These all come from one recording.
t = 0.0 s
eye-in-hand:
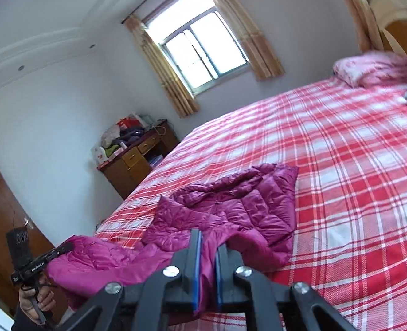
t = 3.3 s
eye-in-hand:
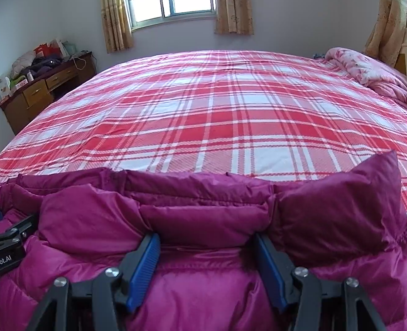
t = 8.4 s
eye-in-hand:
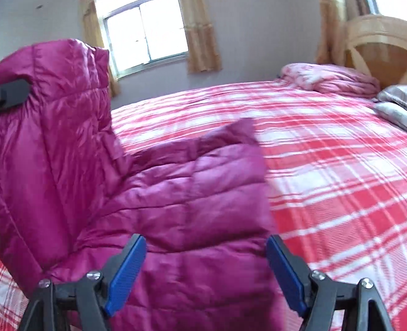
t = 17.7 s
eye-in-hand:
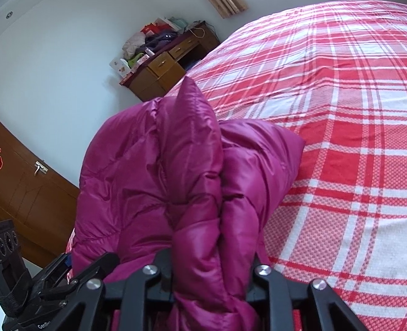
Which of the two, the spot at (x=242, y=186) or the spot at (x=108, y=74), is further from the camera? The spot at (x=108, y=74).
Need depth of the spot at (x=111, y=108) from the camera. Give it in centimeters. Approx. 184.0 cm.
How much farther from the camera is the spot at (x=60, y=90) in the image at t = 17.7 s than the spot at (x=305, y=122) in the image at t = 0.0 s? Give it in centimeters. 79.7 cm.
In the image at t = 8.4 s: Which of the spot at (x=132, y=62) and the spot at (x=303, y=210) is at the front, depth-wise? The spot at (x=303, y=210).
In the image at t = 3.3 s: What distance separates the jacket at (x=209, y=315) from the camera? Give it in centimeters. Approx. 7.6 cm.
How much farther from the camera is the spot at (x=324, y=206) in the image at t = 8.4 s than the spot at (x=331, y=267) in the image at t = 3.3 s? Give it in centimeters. 9.4 cm.
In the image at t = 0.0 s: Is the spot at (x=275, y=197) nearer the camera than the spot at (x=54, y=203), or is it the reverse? The spot at (x=275, y=197).
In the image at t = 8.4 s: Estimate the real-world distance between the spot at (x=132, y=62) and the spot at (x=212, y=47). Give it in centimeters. Approx. 99.0 cm.
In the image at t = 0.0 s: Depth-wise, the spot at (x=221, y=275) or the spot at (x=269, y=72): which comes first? The spot at (x=221, y=275).
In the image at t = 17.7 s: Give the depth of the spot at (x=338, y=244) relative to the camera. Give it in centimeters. Approx. 10.3 cm.
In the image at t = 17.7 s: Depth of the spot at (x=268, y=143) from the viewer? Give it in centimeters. Approx. 13.0 cm.
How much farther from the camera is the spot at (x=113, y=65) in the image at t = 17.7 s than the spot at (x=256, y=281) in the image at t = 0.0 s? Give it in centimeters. 161.7 cm.
